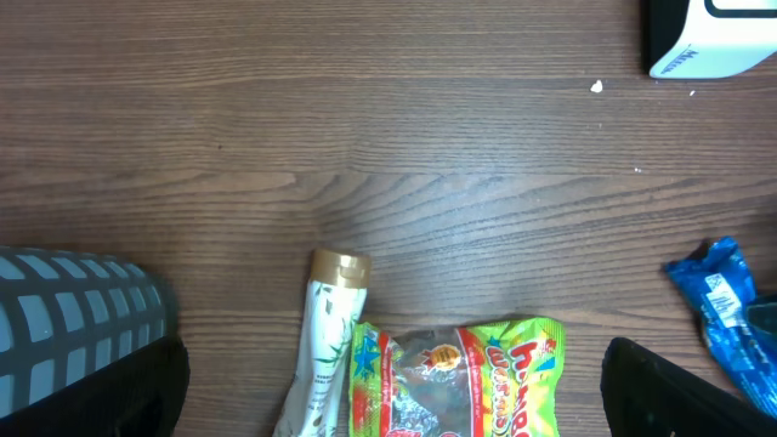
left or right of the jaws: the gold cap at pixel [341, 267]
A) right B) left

B

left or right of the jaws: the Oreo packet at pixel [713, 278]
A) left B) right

B

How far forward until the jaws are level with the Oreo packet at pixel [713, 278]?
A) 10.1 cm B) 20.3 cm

B

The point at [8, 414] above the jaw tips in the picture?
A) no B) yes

A

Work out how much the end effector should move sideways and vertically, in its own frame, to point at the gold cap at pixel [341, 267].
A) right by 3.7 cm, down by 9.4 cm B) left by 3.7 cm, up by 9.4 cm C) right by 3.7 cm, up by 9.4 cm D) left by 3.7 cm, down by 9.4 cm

D

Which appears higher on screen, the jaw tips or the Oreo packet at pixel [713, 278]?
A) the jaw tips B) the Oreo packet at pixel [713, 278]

B

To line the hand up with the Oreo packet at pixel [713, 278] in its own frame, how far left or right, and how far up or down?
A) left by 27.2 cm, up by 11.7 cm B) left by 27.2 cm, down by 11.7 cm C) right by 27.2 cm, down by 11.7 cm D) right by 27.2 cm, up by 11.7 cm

C

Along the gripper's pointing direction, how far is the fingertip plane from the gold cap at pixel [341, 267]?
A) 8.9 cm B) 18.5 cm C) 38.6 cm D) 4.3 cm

B

